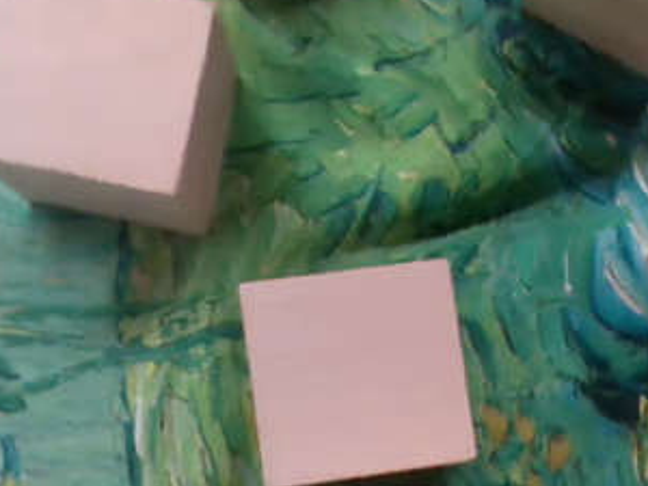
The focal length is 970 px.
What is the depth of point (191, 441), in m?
0.32
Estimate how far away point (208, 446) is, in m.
0.32
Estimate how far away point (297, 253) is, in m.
0.33
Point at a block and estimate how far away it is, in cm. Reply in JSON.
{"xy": [355, 351], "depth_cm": 27.5}
